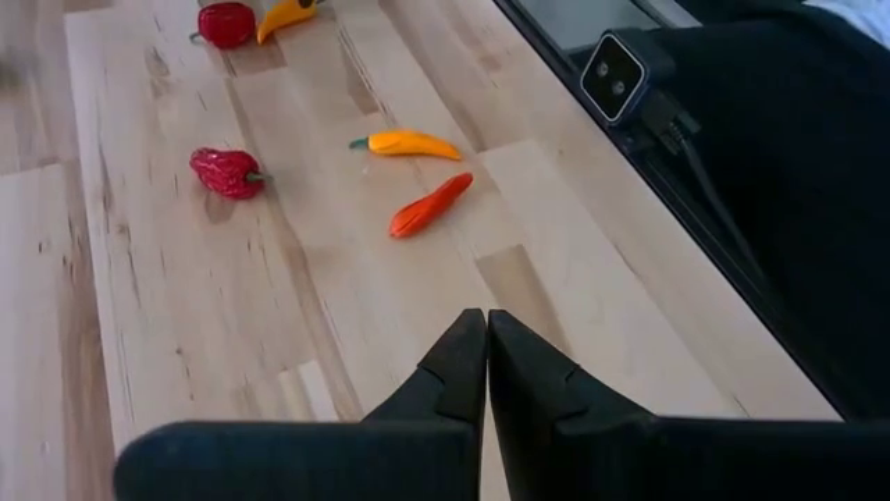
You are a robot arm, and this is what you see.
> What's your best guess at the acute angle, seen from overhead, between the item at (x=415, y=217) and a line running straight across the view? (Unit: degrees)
38 deg
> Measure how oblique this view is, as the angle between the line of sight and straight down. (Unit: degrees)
31 deg
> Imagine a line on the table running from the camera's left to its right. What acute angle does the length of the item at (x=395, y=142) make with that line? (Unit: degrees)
2 deg
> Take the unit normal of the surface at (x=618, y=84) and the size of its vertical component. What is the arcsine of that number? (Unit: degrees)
8 deg
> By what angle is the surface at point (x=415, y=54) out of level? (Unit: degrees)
0 deg
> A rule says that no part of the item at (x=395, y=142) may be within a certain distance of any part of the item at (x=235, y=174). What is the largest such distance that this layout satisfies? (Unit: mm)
53 mm
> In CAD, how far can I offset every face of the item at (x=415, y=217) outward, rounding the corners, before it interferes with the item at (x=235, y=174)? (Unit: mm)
77 mm
